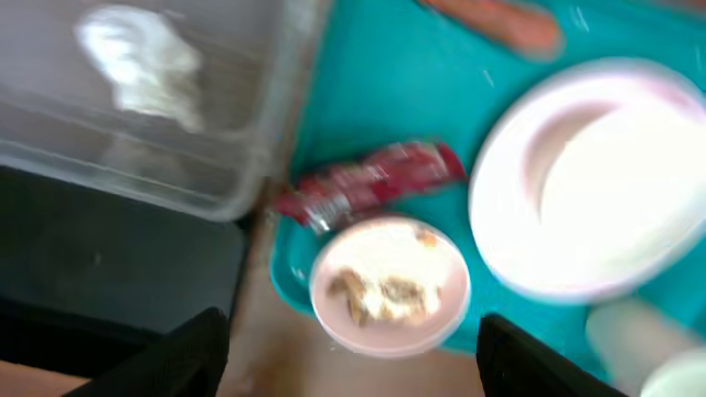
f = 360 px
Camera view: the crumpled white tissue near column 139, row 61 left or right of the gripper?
left
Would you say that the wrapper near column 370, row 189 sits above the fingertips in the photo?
yes
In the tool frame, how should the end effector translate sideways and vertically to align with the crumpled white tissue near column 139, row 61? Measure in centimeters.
left: 13.1 centimeters, then up: 5.3 centimeters
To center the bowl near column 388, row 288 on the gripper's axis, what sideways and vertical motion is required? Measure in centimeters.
right: 2.9 centimeters, then down: 12.3 centimeters
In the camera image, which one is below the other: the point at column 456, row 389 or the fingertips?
the point at column 456, row 389
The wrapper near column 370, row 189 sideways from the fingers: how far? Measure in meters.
right: 0.012 meters
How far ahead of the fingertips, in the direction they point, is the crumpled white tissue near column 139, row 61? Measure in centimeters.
16.3 centimeters
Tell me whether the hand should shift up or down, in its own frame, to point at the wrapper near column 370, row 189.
down
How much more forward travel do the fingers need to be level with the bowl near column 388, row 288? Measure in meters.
0.163 meters
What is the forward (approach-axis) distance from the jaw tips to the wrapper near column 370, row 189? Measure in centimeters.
16.9 centimeters
